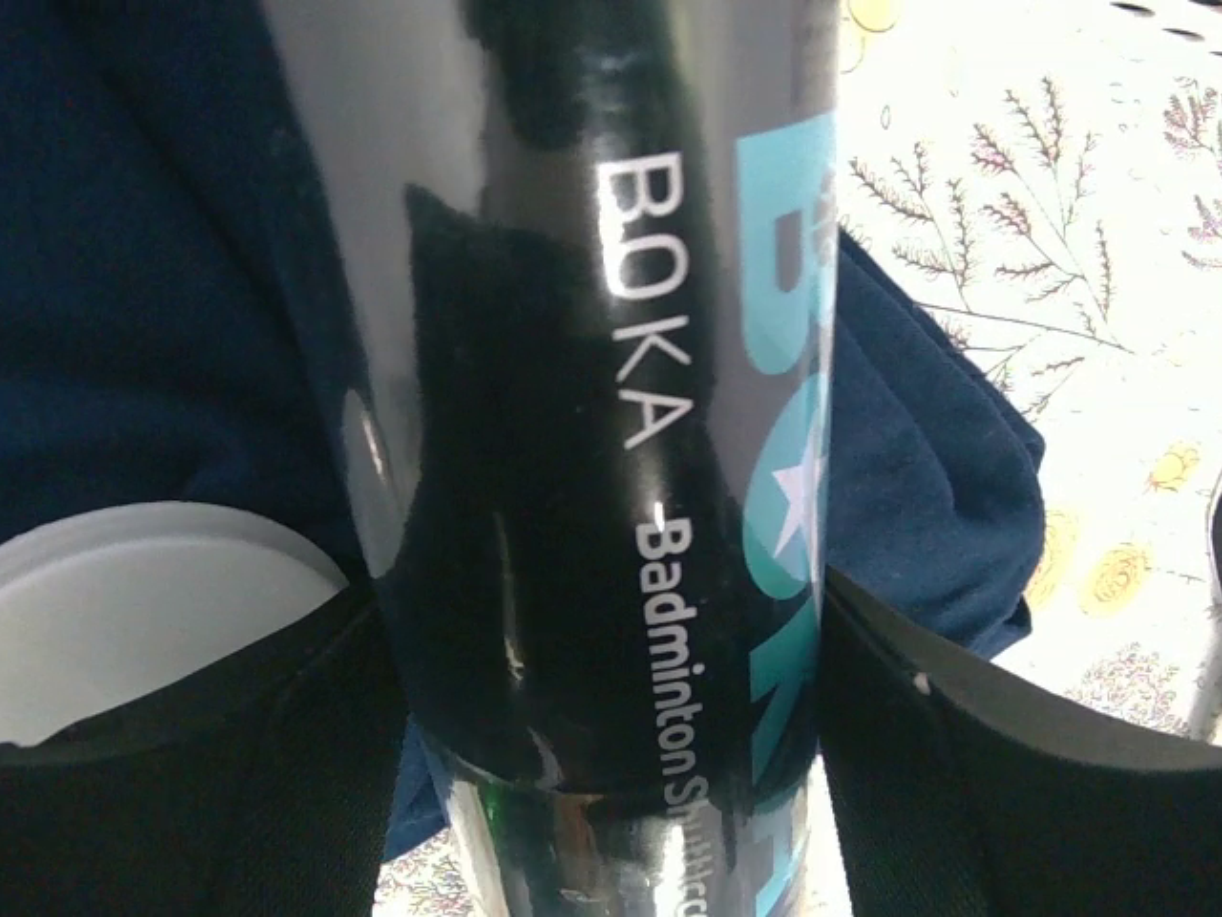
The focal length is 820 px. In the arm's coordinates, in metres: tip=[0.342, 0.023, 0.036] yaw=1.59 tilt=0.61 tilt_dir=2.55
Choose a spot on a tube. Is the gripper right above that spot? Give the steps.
Tube: at (573, 148)
Where the gripper would land: (614, 570)
Gap right in the picture ≈ -0.024 m
Gap up in the picture ≈ 0.072 m
Picture right, in the arm's axes = (cos(yaw), sin(yaw)) = (cos(1.59), sin(1.59)) = (-0.019, 1.000)
Picture up, in the arm's axes = (-sin(yaw), cos(yaw)) = (-1.000, -0.019)
Move = gap right × picture right + gap up × picture up = -0.024 × (-0.019, 1.000) + 0.072 × (-1.000, -0.019) = (-0.072, -0.025) m
New position = tip + move = (0.342, 0.023) + (-0.072, -0.025) = (0.270, -0.002) m
Length of the move = √((-0.072)² + (-0.025)²) = 0.076 m
Lined up (within 0.02 m)? 0.076 ≥ 0.02, so no
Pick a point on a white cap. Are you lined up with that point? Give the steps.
White cap: at (107, 602)
Where the gripper would land: (614, 570)
Gap right in the picture ≈ -0.077 m
Gap up in the picture ≈ 0.015 m, after correcting for the viewing angle (in raw pixels, the point is below the landing spot)
Picture right, in the arm's axes = (cos(yaw), sin(yaw)) = (cos(1.59), sin(1.59)) = (-0.019, 1.000)
Picture up, in the arm's axes = (-sin(yaw), cos(yaw)) = (-1.000, -0.019)
Move = gap right × picture right + gap up × picture up = -0.077 × (-0.019, 1.000) + 0.015 × (-1.000, -0.019) = (-0.014, -0.077) m
New position = tip + move = (0.342, 0.023) + (-0.014, -0.077) = (0.328, -0.054) m
Length of the move = √((-0.014)² + (-0.077)²) = 0.078 m
Lined up (within 0.02 m)? 0.078 ≥ 0.02, so no
